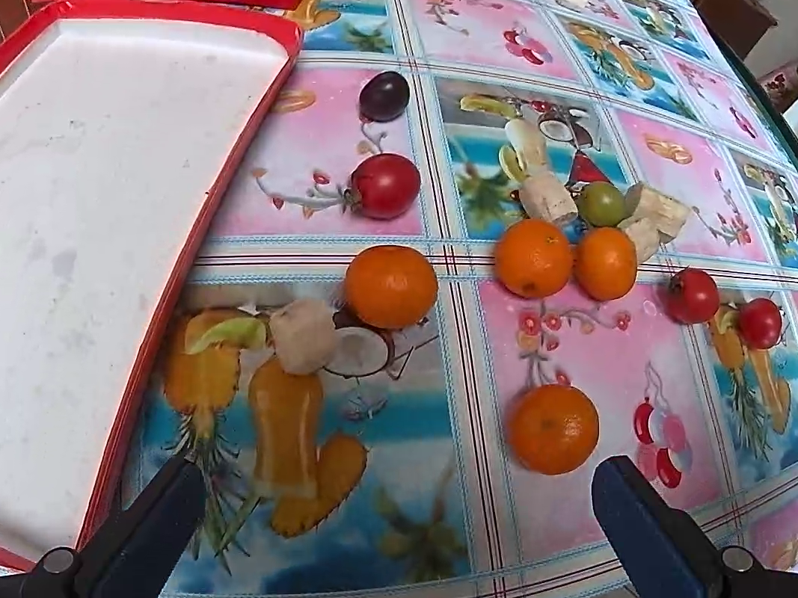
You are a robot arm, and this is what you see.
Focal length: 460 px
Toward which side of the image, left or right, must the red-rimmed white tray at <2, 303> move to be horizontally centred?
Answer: Right
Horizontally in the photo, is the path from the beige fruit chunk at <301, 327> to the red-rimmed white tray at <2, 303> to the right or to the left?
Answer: Left
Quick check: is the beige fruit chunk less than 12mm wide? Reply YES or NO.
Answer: NO
